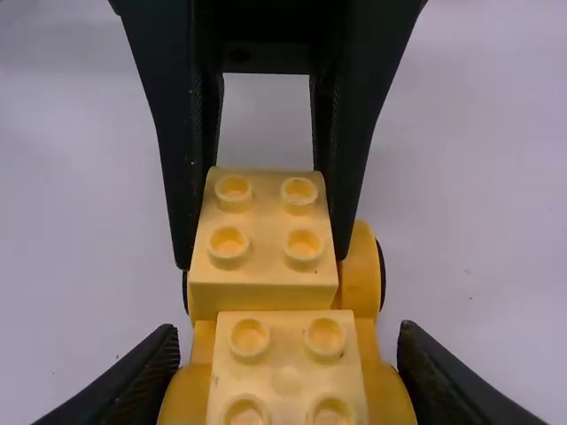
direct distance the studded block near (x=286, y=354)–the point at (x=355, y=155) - 47mm
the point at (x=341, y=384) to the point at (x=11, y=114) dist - 231mm
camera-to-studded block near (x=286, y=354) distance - 72mm
